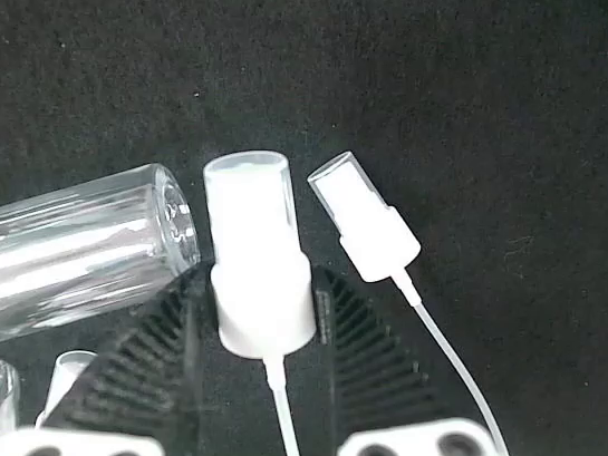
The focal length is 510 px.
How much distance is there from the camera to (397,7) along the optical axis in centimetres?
16.6

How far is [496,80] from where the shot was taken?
0.17 m

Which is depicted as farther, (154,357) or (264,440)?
(264,440)

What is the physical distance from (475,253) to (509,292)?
0.02 m

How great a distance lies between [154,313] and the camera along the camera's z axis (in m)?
0.11

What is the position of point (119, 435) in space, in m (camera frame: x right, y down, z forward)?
(-0.029, 0.033, 0.081)

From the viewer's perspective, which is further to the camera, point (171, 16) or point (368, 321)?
point (171, 16)

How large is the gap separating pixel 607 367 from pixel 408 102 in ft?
0.44

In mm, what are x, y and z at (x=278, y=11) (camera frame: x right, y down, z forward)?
(-8, -71, 164)

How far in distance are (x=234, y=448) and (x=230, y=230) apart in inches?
4.92

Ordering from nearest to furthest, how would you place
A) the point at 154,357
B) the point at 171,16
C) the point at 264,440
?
1. the point at 154,357
2. the point at 171,16
3. the point at 264,440

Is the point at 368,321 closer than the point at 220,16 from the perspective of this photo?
Yes

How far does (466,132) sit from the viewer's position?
17.8cm

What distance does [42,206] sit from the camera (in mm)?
175

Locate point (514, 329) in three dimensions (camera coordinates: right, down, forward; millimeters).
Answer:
(81, 39, 200)

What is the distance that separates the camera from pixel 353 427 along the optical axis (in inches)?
3.39

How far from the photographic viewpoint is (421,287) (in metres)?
0.19

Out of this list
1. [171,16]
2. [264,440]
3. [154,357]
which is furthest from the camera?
[264,440]

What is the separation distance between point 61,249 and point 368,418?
13.1cm

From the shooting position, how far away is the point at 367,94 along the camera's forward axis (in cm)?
17.3

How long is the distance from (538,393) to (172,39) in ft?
0.63

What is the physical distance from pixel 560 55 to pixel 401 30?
55mm

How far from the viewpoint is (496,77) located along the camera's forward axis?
174 mm
